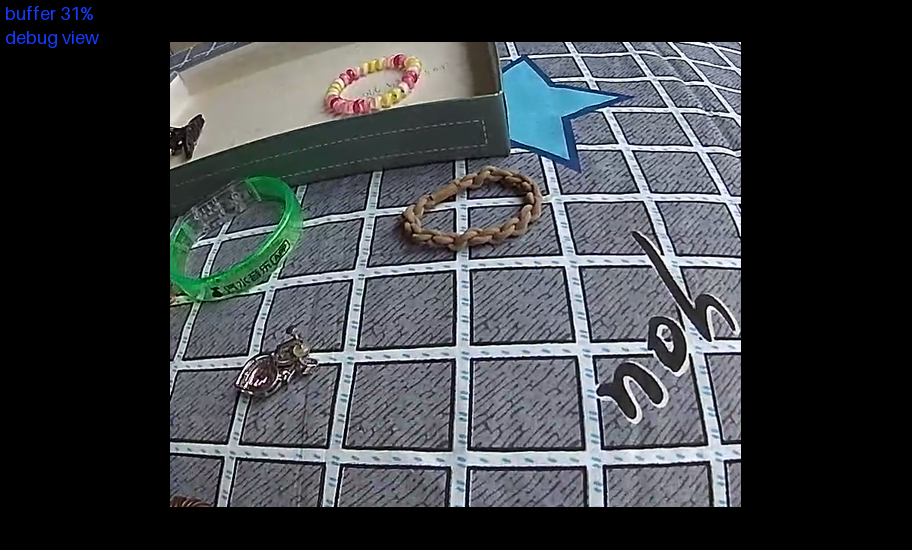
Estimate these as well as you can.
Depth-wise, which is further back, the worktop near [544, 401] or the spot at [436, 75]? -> the spot at [436, 75]
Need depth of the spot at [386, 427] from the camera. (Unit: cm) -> 15.0 cm
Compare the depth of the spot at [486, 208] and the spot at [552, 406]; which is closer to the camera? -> the spot at [552, 406]
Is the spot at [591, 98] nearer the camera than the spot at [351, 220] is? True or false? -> false
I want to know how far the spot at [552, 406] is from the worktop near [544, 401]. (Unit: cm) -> 0.3 cm
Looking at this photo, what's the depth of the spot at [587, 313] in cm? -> 16.9 cm
